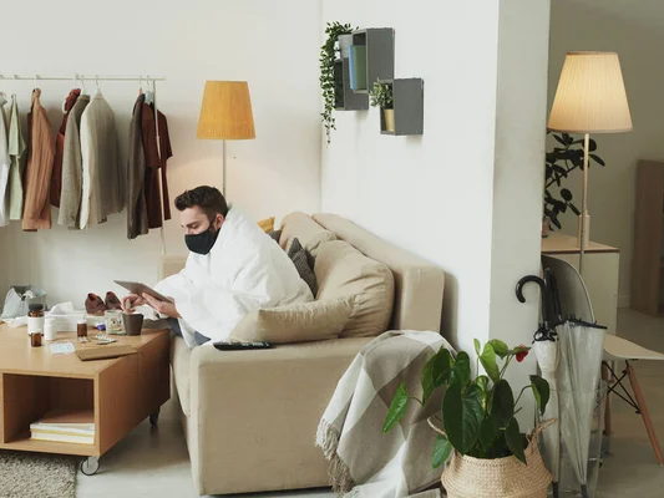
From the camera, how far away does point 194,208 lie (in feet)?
14.3

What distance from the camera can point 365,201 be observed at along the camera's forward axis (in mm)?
5176

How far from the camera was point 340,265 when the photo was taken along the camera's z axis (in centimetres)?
413

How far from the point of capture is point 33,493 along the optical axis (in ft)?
12.0

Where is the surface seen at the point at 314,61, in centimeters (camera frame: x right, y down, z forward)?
(-11, -121, 640)

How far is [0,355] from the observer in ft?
13.1

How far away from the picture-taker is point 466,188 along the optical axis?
12.1 ft

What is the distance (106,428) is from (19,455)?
488 millimetres

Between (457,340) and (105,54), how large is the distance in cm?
341

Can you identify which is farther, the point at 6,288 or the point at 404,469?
the point at 6,288

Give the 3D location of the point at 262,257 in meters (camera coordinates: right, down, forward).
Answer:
(-0.29, 0.03, 4.16)

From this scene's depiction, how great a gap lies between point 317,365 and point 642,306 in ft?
13.4

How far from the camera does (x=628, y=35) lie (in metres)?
6.83

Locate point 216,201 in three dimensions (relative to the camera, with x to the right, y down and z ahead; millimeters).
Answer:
(-510, -211, 4375)

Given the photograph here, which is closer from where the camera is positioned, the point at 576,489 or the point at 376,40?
the point at 576,489

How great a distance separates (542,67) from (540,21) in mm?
157

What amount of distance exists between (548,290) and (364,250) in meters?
1.06

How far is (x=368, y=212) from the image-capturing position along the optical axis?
16.8 ft

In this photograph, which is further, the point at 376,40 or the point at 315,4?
the point at 315,4

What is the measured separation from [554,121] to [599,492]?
148 centimetres

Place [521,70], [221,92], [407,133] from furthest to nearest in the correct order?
[221,92] → [407,133] → [521,70]

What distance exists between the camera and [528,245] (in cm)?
355

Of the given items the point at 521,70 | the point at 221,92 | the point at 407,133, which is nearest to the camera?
the point at 521,70
